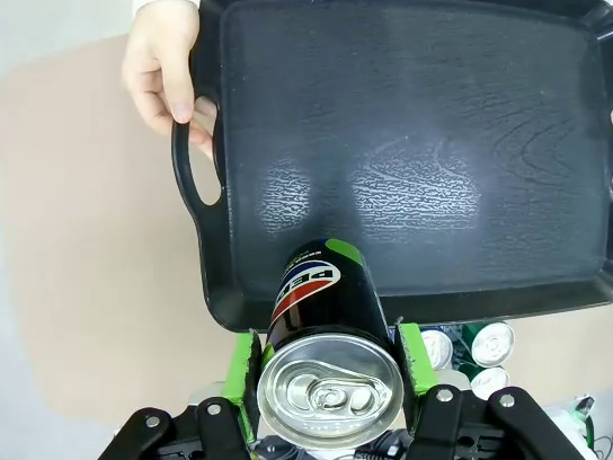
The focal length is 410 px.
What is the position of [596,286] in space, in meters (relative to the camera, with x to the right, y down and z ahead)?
(0.294, 0.056, 0.337)

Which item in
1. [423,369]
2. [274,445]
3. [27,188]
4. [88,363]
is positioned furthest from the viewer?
[274,445]

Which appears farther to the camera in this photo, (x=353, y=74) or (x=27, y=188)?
(x=27, y=188)

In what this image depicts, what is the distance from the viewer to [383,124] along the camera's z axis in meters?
0.330

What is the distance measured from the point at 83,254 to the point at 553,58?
0.630m

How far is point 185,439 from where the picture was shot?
98mm

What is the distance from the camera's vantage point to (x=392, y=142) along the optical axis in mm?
332

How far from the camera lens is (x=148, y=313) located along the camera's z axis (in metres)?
0.545

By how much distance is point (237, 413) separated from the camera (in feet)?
0.346

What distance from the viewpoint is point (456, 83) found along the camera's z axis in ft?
1.058

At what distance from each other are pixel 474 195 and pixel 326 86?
0.159 metres

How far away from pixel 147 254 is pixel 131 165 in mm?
123

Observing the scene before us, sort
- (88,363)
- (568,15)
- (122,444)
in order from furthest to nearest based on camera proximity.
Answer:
(88,363), (568,15), (122,444)

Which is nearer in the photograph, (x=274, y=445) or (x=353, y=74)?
(x=353, y=74)

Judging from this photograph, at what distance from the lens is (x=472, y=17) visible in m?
0.311

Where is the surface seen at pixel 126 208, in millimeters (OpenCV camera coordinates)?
(-244, -31, 519)

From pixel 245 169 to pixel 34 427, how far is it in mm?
1797

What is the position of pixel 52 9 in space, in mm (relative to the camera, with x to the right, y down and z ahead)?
(-873, -772, 1073)

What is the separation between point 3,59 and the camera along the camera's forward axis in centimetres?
110.5

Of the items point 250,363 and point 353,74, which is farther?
point 353,74

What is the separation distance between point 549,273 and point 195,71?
0.368 m

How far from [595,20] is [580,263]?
0.808 feet

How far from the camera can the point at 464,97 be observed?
1.063 feet
